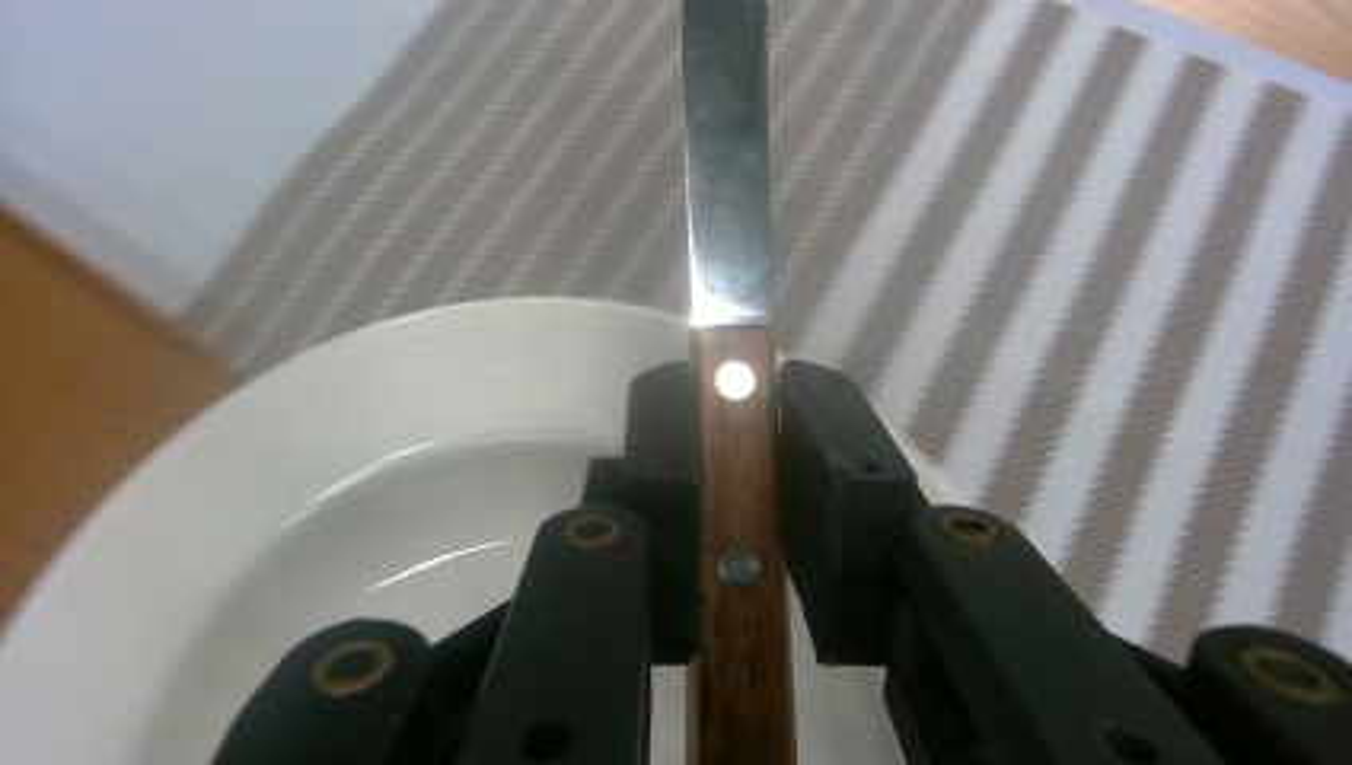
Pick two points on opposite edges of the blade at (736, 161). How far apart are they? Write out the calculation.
True span ≈ 1.1 cm
Edges: (686, 163), (765, 161)
Apparent span = √((765 - 686)² + (163 - 161)²) = 79 px
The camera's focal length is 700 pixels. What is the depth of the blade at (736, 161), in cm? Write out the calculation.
Depth = focal length · true span / apparent span = 700 · 1.1 / 79 = 9.7 cm
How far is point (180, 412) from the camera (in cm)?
17.7
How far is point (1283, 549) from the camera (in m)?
0.162
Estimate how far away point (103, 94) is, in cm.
21.1
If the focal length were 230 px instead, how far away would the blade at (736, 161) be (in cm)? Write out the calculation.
Depth = focal length · true span / apparent span = 230 · 1.1 / 79 = 3.2 cm
